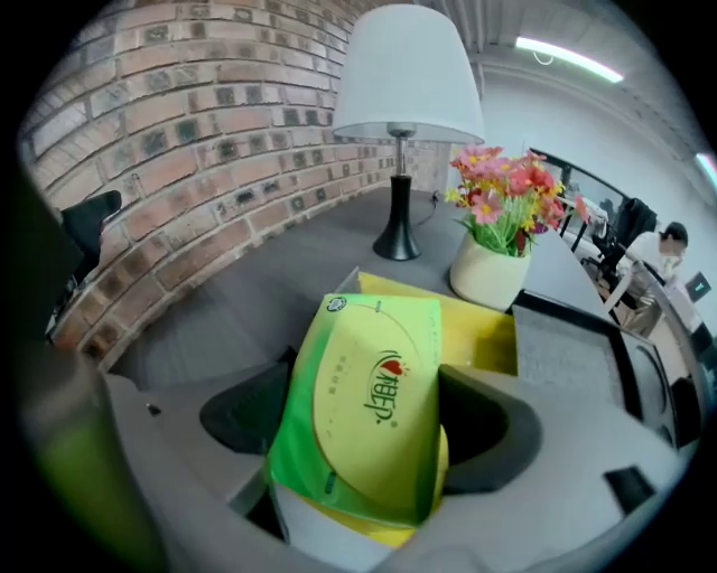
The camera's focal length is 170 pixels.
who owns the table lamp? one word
Unknown
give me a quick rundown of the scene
The gripper is holding a green and yellow soft pack with Chinese text over a dark tabletop. Behind it are a lamp with a white shade, a pale pot of pink, red and yellow flowers, and a dark tray. In the background on the right, someone with dark headwear or hair and a light top is sitting in an office-like room.
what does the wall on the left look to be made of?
It looks like it's made of reddish brick with pale mortar.
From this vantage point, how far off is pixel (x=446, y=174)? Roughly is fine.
249 centimetres
